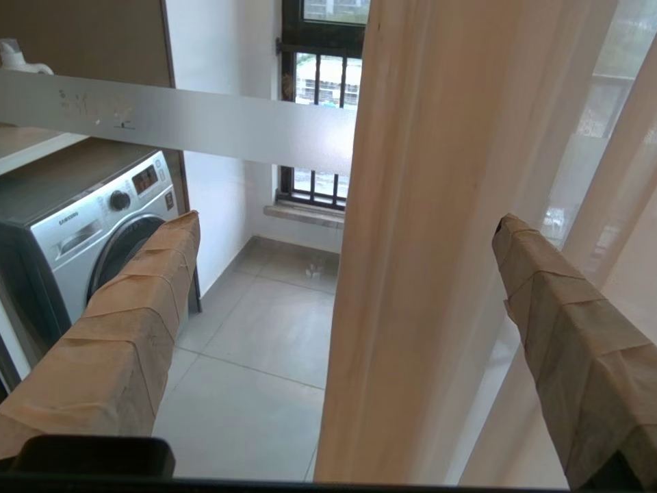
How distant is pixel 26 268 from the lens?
1.123 metres

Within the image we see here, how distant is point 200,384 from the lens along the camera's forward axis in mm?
1663

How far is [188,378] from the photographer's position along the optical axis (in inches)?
66.30

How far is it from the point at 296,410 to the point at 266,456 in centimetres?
19.8

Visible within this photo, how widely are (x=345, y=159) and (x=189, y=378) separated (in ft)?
4.858

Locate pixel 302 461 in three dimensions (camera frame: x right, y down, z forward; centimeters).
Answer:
(-8.8, 71.7, 144.5)

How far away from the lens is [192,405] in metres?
1.592

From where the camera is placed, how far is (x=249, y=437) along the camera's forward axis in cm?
150.1

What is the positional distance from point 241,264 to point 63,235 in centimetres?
111.7

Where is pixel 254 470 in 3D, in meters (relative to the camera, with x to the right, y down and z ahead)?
(-0.242, 0.733, 1.406)

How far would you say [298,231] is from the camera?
2.270 meters

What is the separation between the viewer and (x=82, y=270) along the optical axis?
1218mm

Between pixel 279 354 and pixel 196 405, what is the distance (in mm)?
375

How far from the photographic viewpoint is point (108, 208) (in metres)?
1.278

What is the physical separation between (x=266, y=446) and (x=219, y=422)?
7.77 inches

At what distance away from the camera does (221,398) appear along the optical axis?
1622 millimetres

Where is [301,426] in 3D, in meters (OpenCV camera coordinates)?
(-0.099, 0.642, 1.545)
